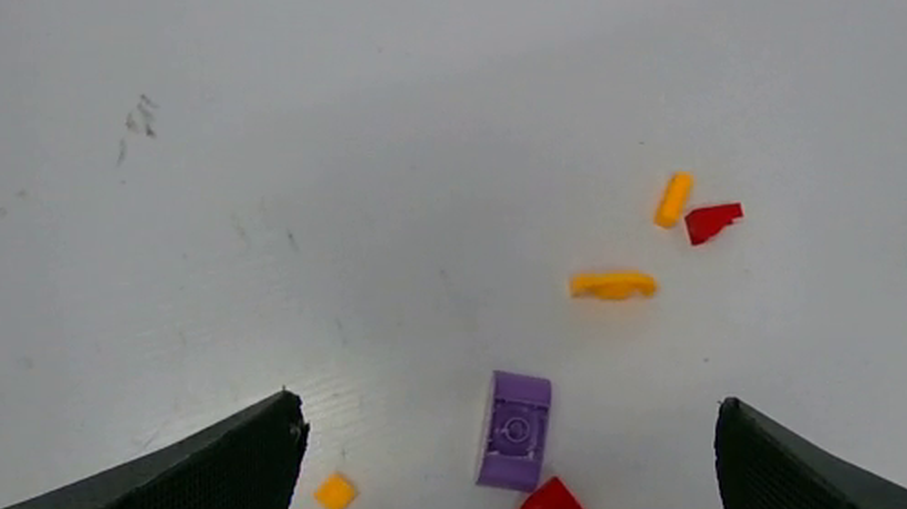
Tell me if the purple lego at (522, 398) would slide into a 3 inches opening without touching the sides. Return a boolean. True
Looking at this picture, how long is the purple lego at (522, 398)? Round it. 2 inches
